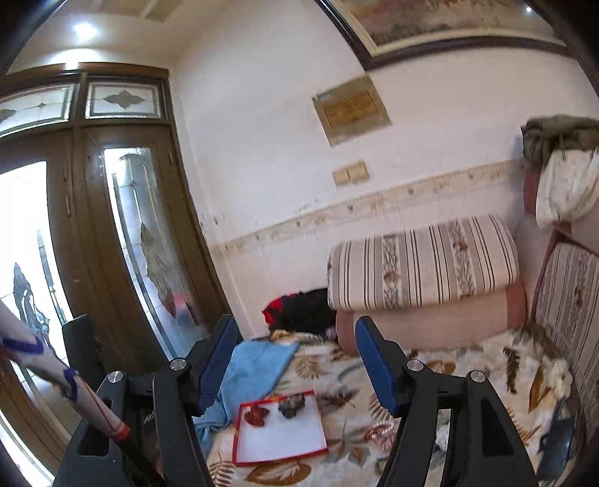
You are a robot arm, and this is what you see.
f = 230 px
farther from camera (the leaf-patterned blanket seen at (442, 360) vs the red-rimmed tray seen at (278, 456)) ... leaf-patterned blanket
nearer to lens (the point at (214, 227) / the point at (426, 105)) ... point at (426, 105)
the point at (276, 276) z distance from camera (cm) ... 138
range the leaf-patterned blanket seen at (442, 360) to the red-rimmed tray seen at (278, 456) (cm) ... 59
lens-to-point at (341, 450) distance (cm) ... 43
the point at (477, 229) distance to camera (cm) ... 65
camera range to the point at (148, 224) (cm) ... 118
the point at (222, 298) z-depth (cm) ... 153
